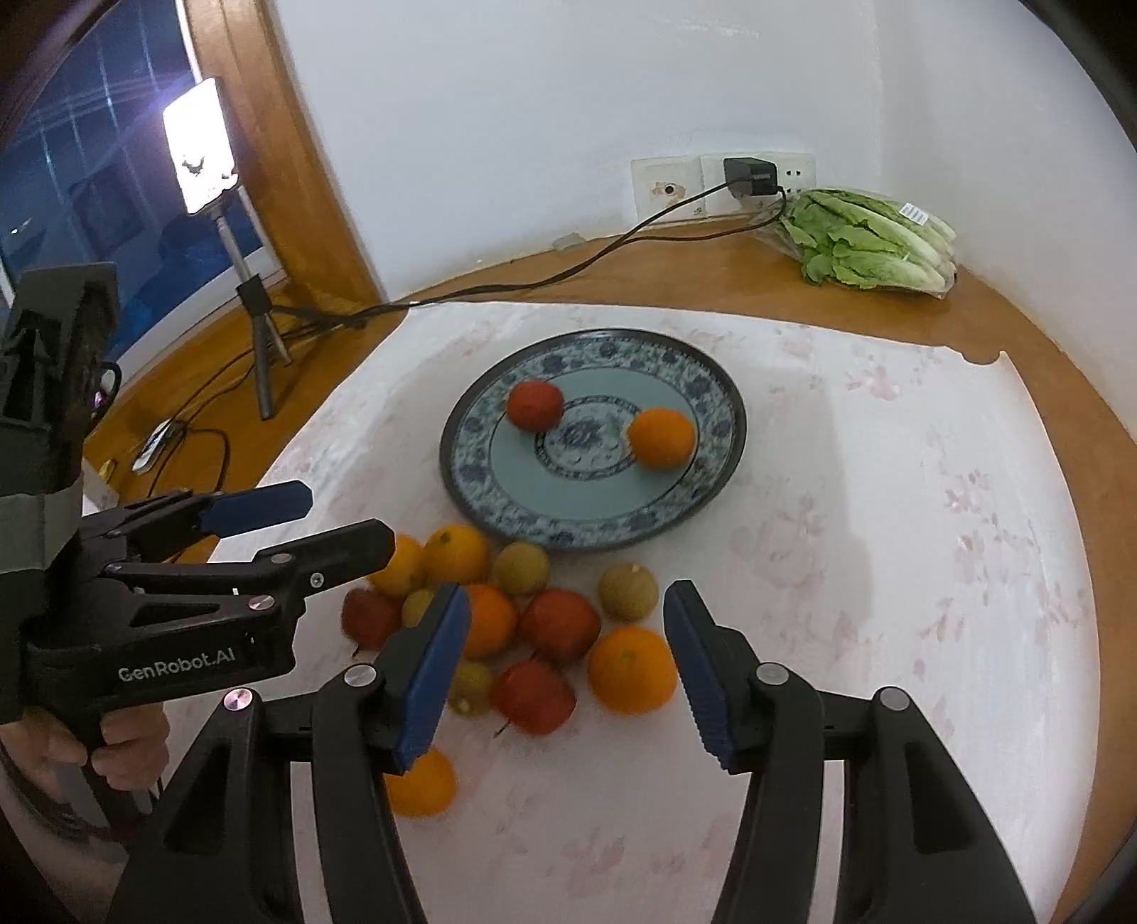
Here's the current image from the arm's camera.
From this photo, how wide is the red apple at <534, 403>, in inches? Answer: 1.3 inches
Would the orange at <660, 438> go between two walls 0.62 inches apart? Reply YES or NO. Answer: NO
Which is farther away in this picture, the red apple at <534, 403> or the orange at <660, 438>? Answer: the red apple
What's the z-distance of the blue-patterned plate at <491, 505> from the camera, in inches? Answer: 9.0 inches
